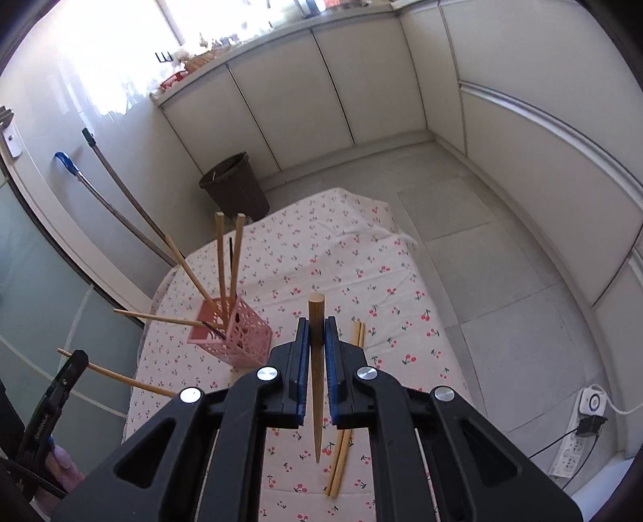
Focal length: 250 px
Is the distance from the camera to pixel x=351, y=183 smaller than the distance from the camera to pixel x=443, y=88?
no
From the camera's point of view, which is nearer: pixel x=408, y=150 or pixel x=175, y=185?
pixel x=175, y=185
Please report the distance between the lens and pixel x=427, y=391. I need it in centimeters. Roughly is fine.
24 centimetres
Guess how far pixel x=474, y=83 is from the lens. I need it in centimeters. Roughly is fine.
49 centimetres
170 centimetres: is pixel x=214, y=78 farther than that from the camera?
no
